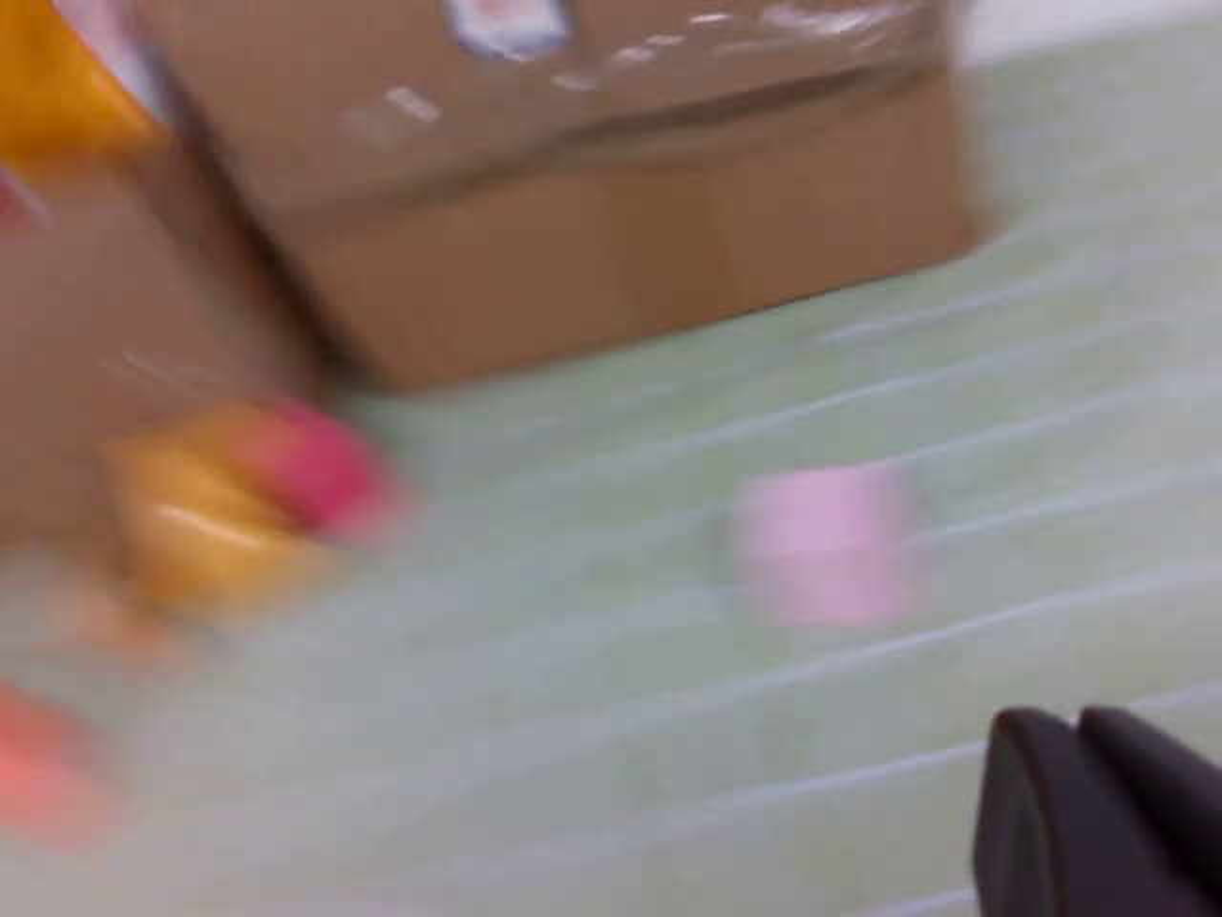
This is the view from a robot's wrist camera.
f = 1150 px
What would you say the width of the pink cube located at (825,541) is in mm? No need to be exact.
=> 55
